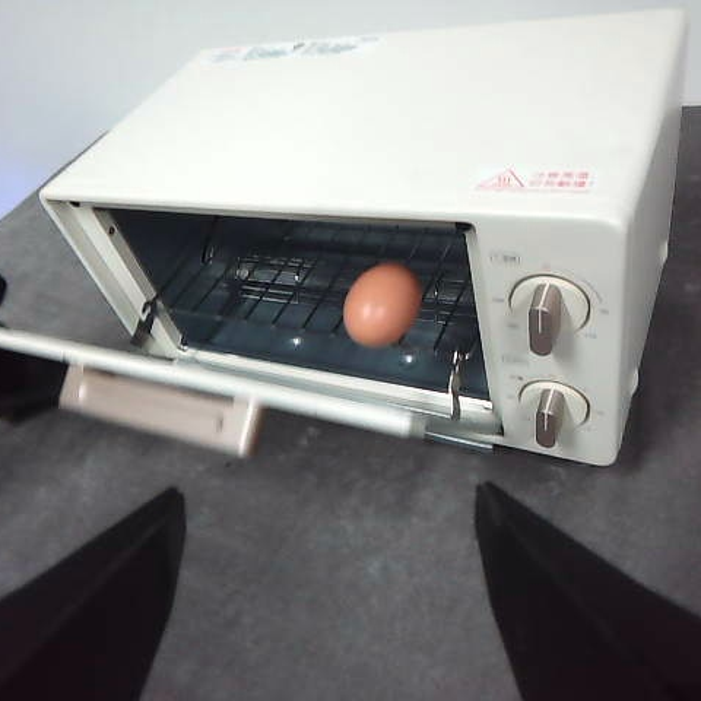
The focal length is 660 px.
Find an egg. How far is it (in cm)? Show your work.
Location: (383, 298)
Edge pixels: (351, 335), (413, 273)
Apparent span = √((413 − 351)² + (335 − 273)²) = 88 px
Real span ≈ 5.4 cm
Depth = focal length × real span / apparent span = 660 × 5.4 / 88 = 40.5 cm
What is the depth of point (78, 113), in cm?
98.0
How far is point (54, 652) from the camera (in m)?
0.076
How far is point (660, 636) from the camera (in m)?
0.072
